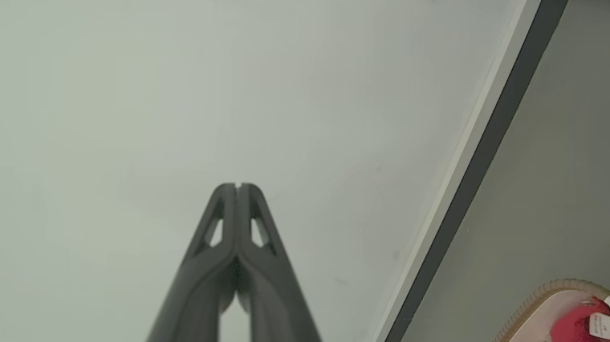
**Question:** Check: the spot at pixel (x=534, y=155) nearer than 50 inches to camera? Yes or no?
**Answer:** yes

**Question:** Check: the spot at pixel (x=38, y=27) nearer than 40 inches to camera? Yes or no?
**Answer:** yes

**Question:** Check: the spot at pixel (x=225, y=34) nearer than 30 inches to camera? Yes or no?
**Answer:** yes

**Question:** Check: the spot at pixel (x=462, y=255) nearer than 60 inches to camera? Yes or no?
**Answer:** yes

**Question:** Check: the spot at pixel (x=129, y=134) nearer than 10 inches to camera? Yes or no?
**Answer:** no

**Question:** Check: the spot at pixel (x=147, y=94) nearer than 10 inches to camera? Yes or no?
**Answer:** no

